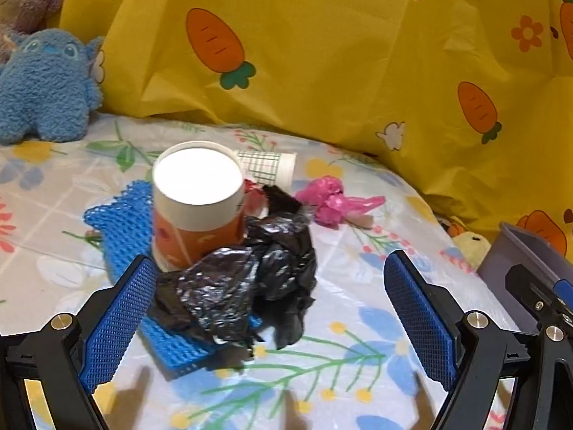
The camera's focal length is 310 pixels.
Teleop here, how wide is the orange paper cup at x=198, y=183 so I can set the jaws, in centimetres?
It's about 5.1 centimetres across.
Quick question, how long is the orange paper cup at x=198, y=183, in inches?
It's 2.9 inches long.
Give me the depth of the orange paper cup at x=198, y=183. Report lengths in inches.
Somewhere near 6.7 inches.
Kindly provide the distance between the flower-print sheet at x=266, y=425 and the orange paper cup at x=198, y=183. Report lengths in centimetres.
My estimate is 15.9 centimetres.
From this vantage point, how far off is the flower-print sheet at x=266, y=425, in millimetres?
The depth is 149 millimetres.
